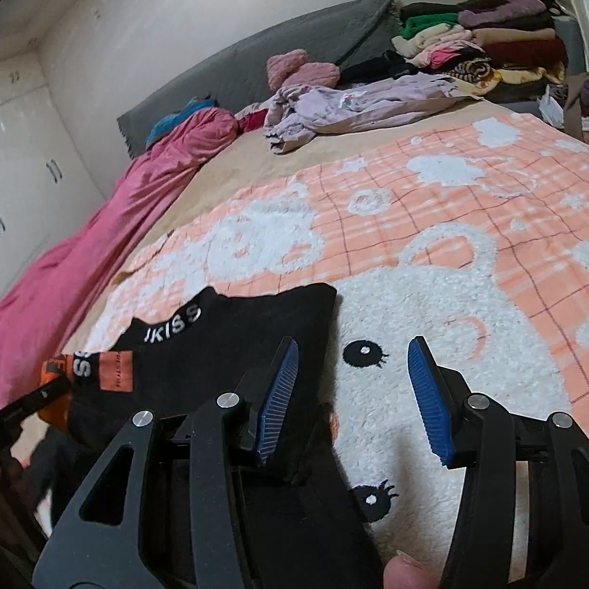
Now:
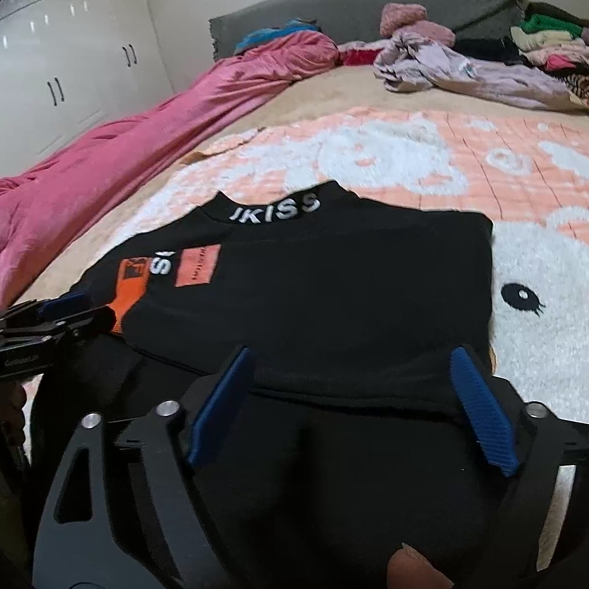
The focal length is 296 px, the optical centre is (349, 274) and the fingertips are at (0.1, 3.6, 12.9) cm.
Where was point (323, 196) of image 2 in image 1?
[203, 303]
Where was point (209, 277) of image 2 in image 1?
[131, 386]
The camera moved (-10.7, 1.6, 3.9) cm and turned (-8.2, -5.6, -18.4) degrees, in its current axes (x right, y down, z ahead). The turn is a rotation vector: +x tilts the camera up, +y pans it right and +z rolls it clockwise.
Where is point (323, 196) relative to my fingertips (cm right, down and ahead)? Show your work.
Match in image 1: (203, 303)
Lens distortion: too large to triangulate
Estimated depth ~ 28.2 cm
Right of the camera ~ -2.6 cm
Down from the camera ~ -7.7 cm
From the fingertips = (right, down, depth) - fingertips = (-2.6, -7.7, 28.2) - (0.1, 3.6, 12.9) = (-2.7, -11.3, 15.3) cm
Is that point where the fingertips would close? no
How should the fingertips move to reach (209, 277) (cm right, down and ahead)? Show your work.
Match in image 1: (131, 386)
Lens distortion: too large to triangulate
Estimated depth ~ 23.3 cm
Right of the camera ~ -11.9 cm
Down from the camera ~ 0.3 cm
From the fingertips = (right, down, depth) - fingertips = (-11.9, 0.3, 23.3) - (0.1, 3.6, 12.9) = (-12.0, -3.3, 10.4) cm
Is that point where the fingertips would close? no
